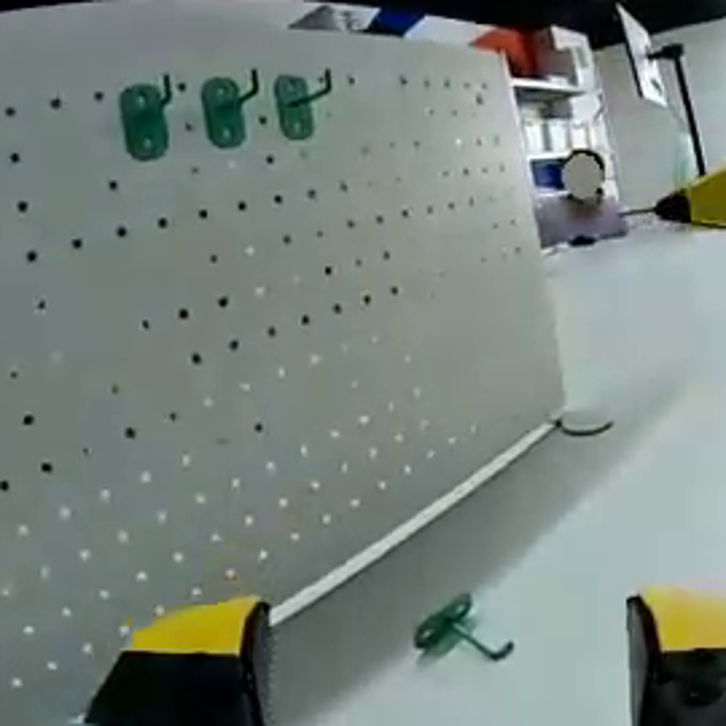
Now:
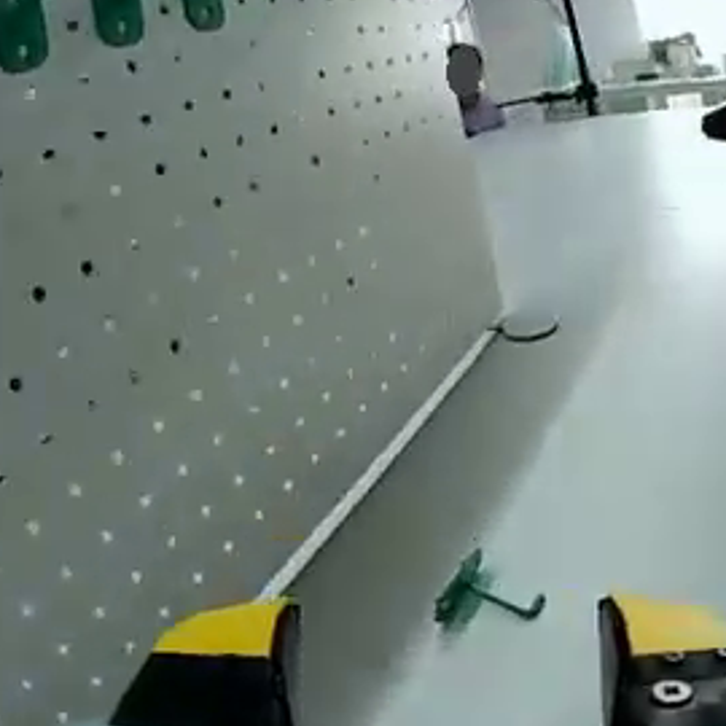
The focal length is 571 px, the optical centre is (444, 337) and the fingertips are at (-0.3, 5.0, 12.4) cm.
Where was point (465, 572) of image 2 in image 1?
[452, 609]
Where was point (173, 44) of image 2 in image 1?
[268, 148]
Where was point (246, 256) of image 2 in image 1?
[315, 327]
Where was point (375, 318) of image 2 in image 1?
[428, 392]
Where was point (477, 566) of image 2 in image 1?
[466, 608]
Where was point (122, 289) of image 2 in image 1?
[205, 340]
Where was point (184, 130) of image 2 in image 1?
[272, 218]
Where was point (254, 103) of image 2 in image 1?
[335, 201]
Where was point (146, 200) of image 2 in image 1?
[235, 271]
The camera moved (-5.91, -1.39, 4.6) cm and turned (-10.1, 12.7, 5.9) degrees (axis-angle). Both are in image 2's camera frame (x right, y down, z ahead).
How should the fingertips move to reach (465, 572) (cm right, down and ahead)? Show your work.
Same point in image 1: (452, 609)
Lens distortion: large, but it mostly cancels out here
Without the rotation = (452, 609) rotated by (10.1, -12.7, -5.9) degrees = (349, 501)
Parallax in x = 349 − 465 = -116 px
Pixels from centre = 349 − 444 = -95 px
Depth = (focal length × move right − pixels from centre × move ahead) ÷ parallax = (571 × (-5.91) − (-95) × 4.6) ÷ (-116) = (-3374.61 − (-437)) ÷ (-116) = -2937.61 ÷ (-116) = 25.3 cm
Right of the camera ≈ 1.0 cm
Down from the camera ≈ 11.1 cm
From the fingertips = (right, down, depth) − fingertips = (1.0, 11.1, 25.3) − (-0.3, 5.0, 12.4) = (1.3, 6.1, 12.9) cm
Would closing now pinch that exact spot? no
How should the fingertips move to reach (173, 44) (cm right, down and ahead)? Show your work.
Same point in image 1: (268, 148)
Lens distortion: too large to triangulate
Depth ≈ 22.0 cm
Right of the camera ≈ -12.7 cm
Down from the camera ≈ -13.8 cm
From the fingertips = (right, down, depth) − fingertips = (-12.7, -13.8, 22.0) − (-0.3, 5.0, 12.4) = (-12.4, -18.8, 9.6) cm
Would closing now pinch that exact spot? no
